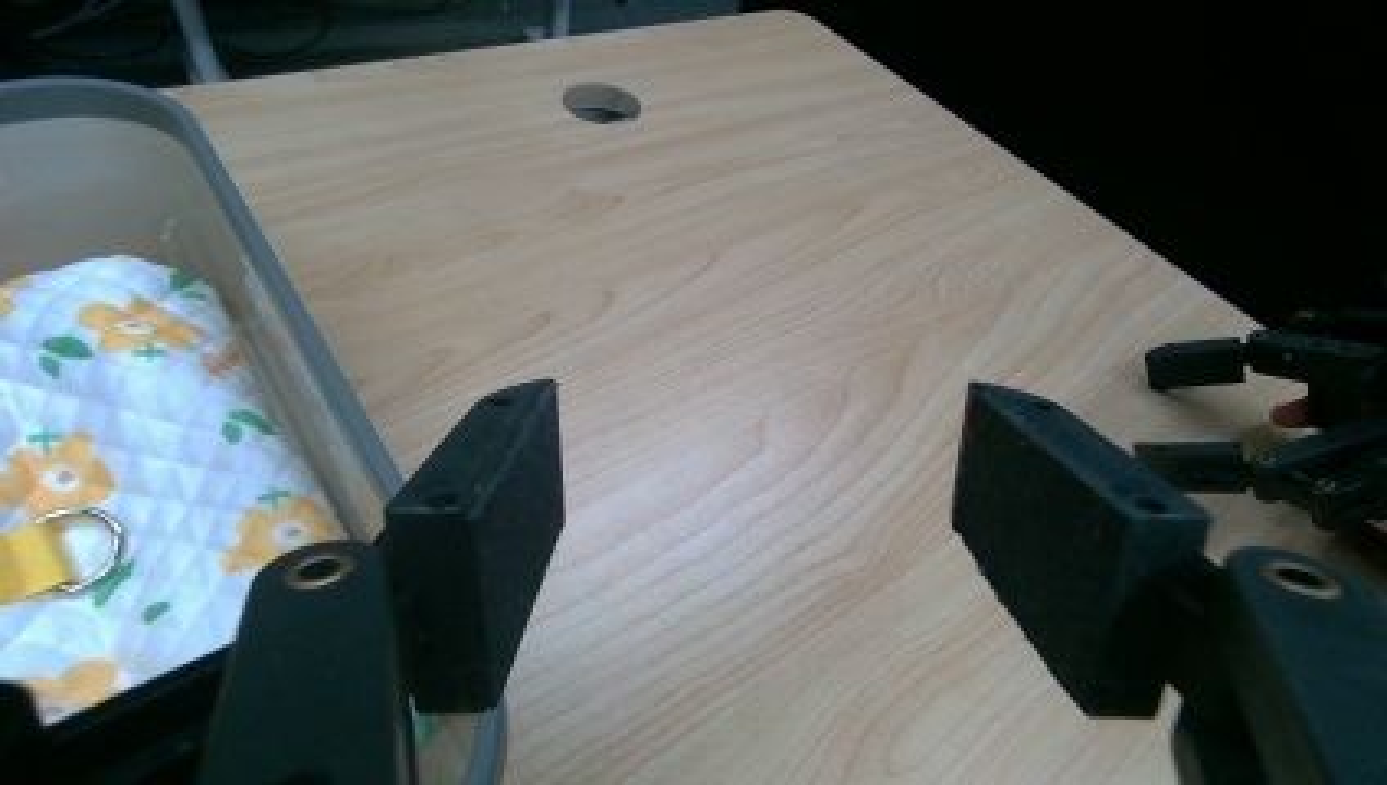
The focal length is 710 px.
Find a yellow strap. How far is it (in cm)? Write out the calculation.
Location: (37, 567)
Opposite edges: (21, 527), (39, 590)
Size in the image = √((39 - 21)² + (590 - 527)²) = 66 px
True size ≈ 1.8 cm
Depth = focal length · true size / size in the image = 710 · 1.8 / 66 = 19.4 cm
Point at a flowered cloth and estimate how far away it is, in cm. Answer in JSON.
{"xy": [142, 436], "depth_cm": 20.7}
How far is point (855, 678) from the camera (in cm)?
24.0
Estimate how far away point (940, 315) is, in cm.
37.3
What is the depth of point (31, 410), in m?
0.207
